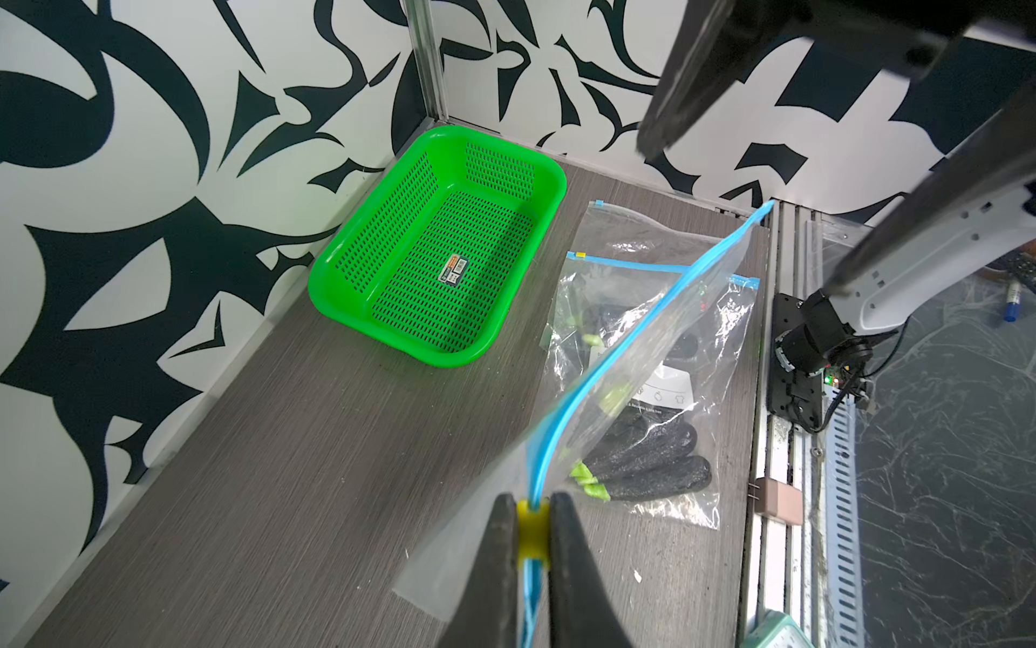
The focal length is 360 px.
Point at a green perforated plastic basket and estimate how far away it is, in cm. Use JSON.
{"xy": [418, 273], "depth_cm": 58.1}
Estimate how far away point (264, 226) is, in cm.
50.8
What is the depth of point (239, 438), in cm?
47.2
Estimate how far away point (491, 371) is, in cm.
52.6
